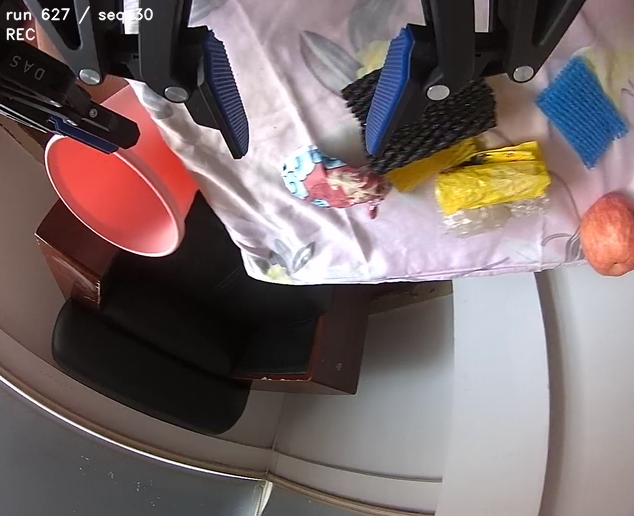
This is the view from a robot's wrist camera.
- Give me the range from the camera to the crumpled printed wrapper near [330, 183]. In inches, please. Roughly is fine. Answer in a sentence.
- The crumpled printed wrapper near [330, 183] sits about 8 in away.
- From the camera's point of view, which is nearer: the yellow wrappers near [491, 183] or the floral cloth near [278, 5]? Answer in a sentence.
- The closer one is the floral cloth.
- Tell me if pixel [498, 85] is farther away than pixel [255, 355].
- no
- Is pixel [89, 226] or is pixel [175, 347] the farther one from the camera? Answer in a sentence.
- It's pixel [175, 347].
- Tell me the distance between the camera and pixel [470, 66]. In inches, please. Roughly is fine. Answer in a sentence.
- I'd estimate 2 in.
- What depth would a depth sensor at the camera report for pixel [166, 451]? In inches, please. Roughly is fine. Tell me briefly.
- Close to 38 in.
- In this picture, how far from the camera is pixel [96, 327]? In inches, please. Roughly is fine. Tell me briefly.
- About 32 in from the camera.
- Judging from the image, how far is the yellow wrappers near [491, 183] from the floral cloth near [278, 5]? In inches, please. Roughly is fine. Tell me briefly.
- Around 8 in.
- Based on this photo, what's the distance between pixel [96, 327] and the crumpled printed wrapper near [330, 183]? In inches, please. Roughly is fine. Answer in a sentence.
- That's roughly 40 in.
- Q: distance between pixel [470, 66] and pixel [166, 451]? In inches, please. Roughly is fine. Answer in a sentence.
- My estimate is 56 in.
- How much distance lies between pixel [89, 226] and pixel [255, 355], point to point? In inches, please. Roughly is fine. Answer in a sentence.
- I'd say 30 in.
